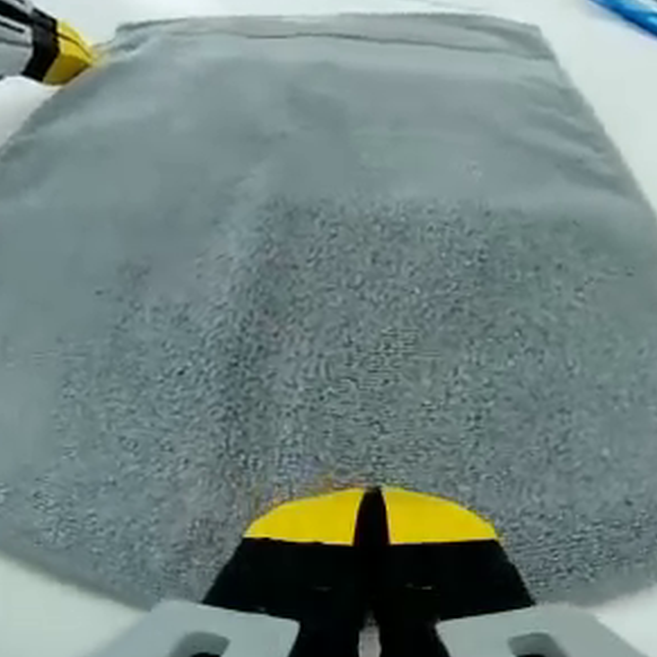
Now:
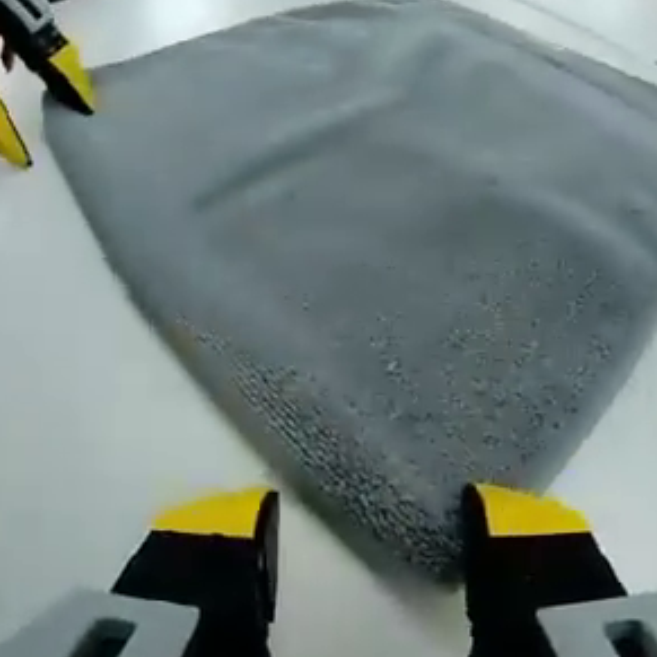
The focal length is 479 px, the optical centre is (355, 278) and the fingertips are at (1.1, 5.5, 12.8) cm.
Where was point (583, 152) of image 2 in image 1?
[469, 118]
